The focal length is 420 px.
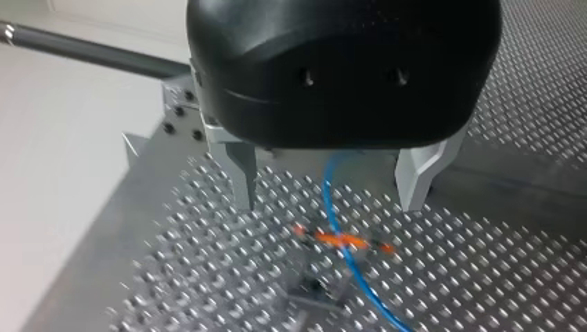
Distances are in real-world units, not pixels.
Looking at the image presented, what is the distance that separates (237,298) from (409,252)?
0.516ft

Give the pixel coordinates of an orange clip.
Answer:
[339, 240]

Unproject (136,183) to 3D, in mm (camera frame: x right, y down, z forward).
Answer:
(-144, 4, 375)

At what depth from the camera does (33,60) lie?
5.155ft

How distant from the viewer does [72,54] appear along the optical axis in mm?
557

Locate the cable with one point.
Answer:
(346,257)

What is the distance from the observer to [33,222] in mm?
1143

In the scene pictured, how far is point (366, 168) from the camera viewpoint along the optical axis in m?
0.44

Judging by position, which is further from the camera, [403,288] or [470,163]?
[470,163]

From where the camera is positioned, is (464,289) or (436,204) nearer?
(464,289)

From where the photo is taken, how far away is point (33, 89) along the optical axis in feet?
4.82

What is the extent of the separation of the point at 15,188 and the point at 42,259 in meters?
0.26

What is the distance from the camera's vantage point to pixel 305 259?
0.35 metres

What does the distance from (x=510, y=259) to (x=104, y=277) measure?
344 millimetres

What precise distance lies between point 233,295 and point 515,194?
31.8 centimetres

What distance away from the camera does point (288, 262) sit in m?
0.34

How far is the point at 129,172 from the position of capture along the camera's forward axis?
382 mm

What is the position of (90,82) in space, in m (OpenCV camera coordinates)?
(-0.757, -0.353, 1.540)

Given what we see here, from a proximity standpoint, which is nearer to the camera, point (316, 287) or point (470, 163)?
point (316, 287)
